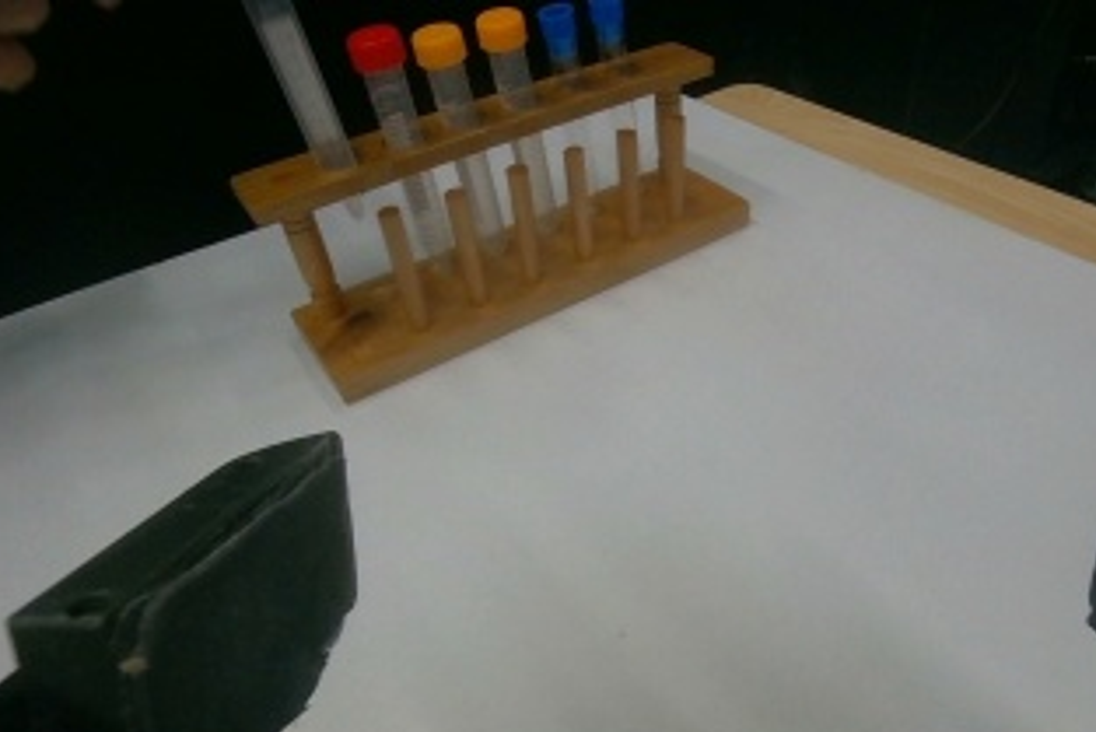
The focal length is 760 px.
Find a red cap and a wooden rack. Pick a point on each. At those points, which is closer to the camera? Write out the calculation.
Red cap: pixel (372, 43), depth ≈ 29.6 cm
Wooden rack: pixel (383, 323), depth ≈ 35.5 cm
Depths: 29.6 < 35.5
Closer: red cap
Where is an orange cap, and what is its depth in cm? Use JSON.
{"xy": [498, 43], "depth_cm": 32.9}
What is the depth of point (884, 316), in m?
0.36
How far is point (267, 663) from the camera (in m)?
0.07
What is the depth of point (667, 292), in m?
0.39
